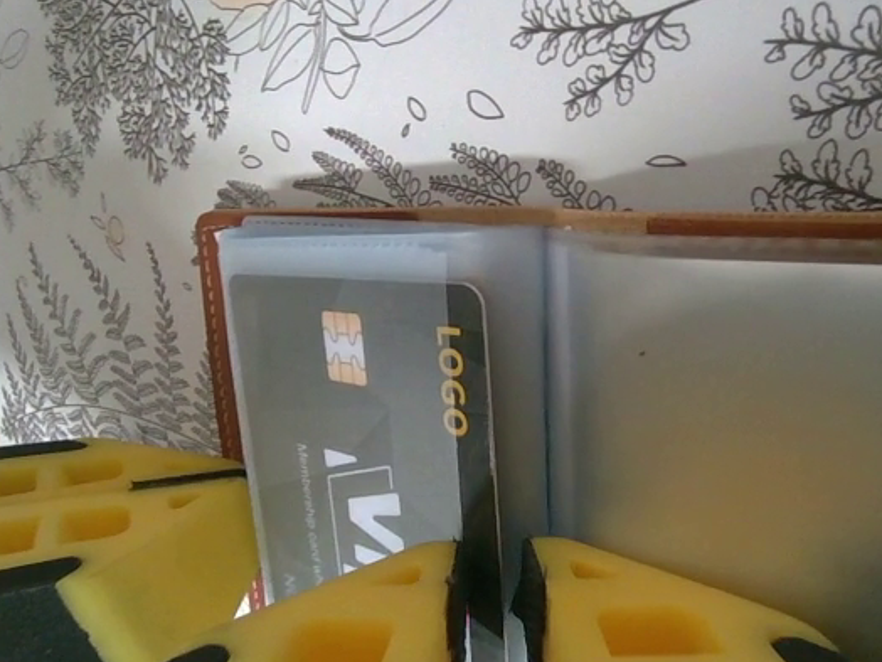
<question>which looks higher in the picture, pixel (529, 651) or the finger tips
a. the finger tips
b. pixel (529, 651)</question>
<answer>a</answer>
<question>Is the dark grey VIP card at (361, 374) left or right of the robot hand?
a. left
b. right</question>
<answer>a</answer>
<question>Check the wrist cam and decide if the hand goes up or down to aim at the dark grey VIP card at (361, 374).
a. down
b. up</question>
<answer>b</answer>
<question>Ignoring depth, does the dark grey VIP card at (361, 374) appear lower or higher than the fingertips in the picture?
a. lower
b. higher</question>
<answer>b</answer>
